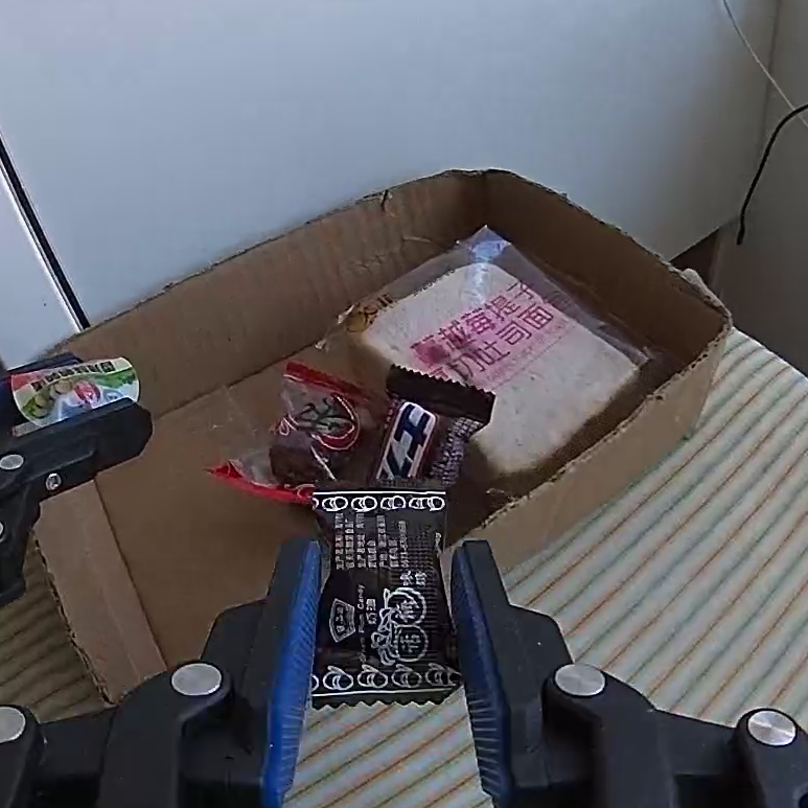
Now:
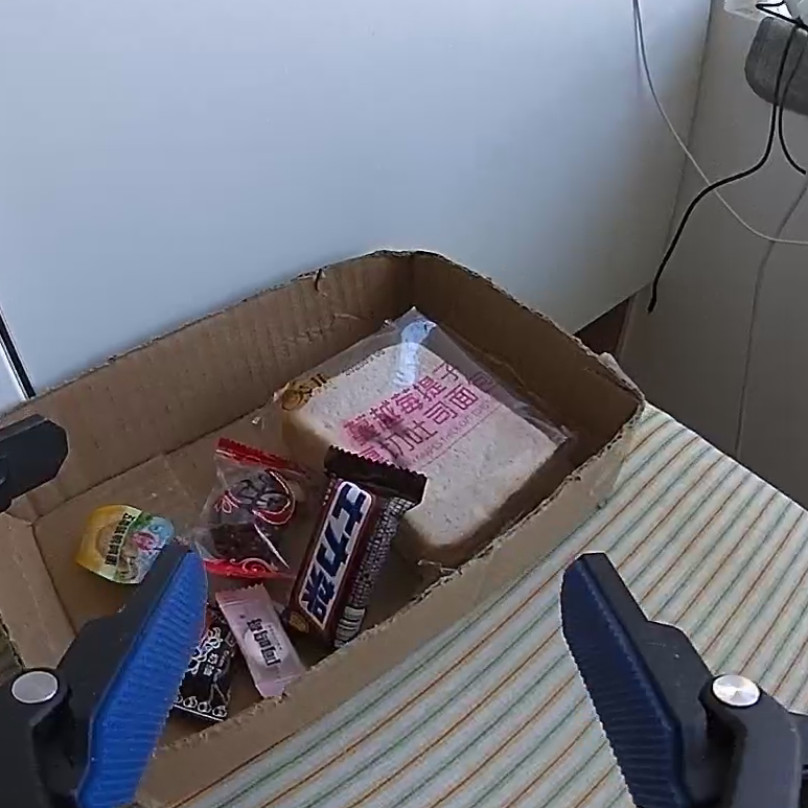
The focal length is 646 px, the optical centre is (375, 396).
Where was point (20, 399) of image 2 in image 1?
[73, 331]
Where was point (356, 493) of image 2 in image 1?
[420, 414]
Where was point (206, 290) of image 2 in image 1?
[267, 214]
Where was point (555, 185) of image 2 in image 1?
[633, 106]
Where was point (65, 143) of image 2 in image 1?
[107, 70]
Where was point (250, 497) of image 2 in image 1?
[310, 420]
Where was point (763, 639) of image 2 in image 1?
out of view
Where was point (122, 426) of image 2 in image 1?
[183, 357]
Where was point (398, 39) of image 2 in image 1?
out of view
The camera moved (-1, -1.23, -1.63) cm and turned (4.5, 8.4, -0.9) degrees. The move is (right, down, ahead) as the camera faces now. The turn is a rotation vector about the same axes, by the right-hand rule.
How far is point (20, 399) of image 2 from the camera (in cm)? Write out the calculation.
Same point in image 1: (73, 331)
Lens distortion: too large to triangulate
Depth by eye ≈ 26.1 cm
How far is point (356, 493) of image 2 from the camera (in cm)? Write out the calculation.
Same point in image 1: (420, 414)
Lens distortion: small
With the camera's turn undone = (420, 414) rotated by (-4.5, -8.4, 0.9) degrees = (324, 465)
Parallax in x = 324 - 356 = -32 px
Pixels from centre = 324 - 375 = -51 px
Depth = (focal length * move right - pixels from centre * move ahead) / parallax = (646 * (-1) - (-51) * (-1.63)) / (-32) = (-646 - 83.13) / (-32) = -729.13 / (-32) = 22.8 cm
